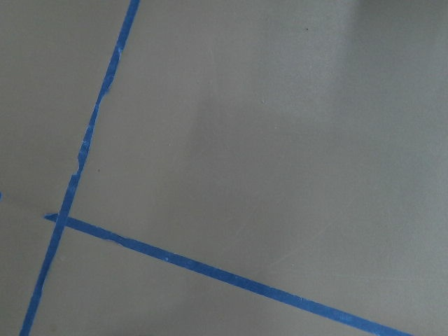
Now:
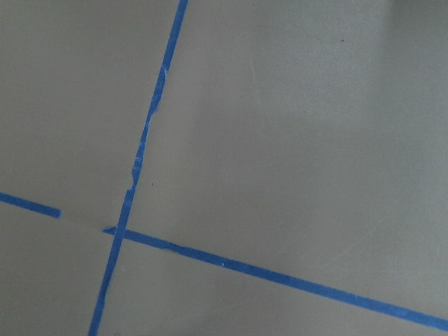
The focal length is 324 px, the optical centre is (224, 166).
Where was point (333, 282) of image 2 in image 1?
[279, 283]
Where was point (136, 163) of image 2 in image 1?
[82, 147]
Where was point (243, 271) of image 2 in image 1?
[187, 267]
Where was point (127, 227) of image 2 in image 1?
[69, 215]
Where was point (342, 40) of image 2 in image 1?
[307, 28]
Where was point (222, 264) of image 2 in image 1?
[165, 259]
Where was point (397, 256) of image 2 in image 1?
[346, 260]
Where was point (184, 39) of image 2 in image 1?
[141, 17]
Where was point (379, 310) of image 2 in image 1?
[324, 314]
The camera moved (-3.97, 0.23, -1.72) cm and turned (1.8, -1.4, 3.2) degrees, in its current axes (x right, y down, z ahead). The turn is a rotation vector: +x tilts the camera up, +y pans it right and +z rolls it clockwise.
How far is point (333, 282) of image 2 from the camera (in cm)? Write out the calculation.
In image 1: (279, 283)
Lens distortion: small
Corrected for the turn = (279, 283) rotated by (-1.8, 1.4, -3.2) degrees = (295, 292)
Parallax in x = 295 − 333 = -38 px
Pixels from centre = 295 − 224 = 71 px
Depth = (focal length × move right − pixels from centre × move ahead) / parallax = (324 × (-3.97) − 71 × (-1.72)) / (-38) = (-1286.28 − (-122.12)) / (-38) = -1164.16 / (-38) = 30.6 cm
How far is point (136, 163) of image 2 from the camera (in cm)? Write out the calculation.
In image 1: (82, 147)
Lens distortion: small
Corrected for the turn = (82, 147) rotated by (-1.8, 1.4, -3.2) degrees = (91, 165)
Parallax in x = 91 − 136 = -45 px
Pixels from centre = 91 − 224 = -133 px
Depth = (focal length × move right − pixels from centre × move ahead) / parallax = (324 × (-3.97) − (-133) × (-1.72)) / (-45) = (-1286.28 − 228.76) / (-45) = -1515.04 / (-45) = 33.7 cm
